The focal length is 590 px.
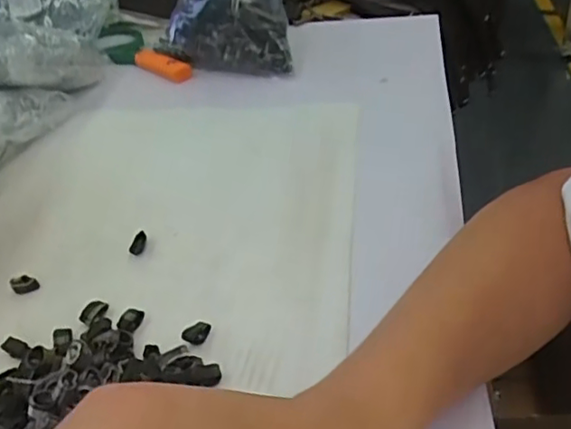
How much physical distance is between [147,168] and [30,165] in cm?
12.6

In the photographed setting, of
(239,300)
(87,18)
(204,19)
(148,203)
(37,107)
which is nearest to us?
(239,300)

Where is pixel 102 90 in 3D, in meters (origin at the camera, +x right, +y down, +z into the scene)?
(-0.204, -0.139, 0.659)

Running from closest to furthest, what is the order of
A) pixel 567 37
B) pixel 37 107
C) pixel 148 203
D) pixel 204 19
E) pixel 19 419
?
pixel 19 419, pixel 148 203, pixel 37 107, pixel 204 19, pixel 567 37

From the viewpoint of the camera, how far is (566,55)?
2259mm

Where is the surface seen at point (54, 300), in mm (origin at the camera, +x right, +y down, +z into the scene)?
(-162, 60, 414)

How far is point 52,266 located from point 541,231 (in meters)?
0.335

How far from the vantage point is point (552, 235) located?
1.071ft

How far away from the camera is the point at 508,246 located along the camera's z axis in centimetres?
33.0

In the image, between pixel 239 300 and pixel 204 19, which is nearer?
pixel 239 300

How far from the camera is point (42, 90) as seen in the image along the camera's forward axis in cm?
58.5

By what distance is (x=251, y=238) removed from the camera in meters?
0.436

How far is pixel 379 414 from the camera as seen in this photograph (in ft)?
0.722

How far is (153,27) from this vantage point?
0.797 meters

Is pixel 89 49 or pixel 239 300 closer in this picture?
pixel 239 300

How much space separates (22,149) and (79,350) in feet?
0.955

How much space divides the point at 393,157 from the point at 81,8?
1.441 ft

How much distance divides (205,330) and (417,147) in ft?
1.575

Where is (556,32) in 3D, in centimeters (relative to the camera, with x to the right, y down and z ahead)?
(112.2, -75.2, 244.0)

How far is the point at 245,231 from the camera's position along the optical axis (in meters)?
0.441

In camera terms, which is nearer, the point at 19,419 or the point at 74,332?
the point at 19,419

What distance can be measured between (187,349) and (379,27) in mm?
524

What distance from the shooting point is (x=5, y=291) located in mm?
422
